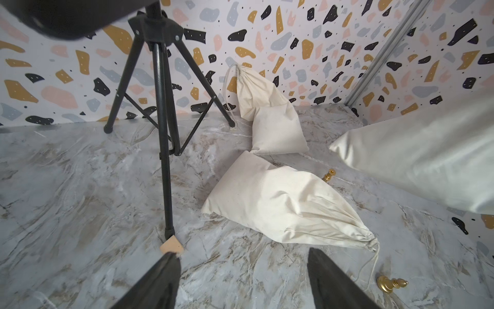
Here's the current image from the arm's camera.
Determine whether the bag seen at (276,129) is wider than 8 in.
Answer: no
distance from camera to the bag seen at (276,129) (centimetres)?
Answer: 44.7 cm
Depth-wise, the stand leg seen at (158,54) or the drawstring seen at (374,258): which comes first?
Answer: the stand leg
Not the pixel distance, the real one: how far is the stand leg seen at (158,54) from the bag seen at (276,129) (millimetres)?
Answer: 303 mm
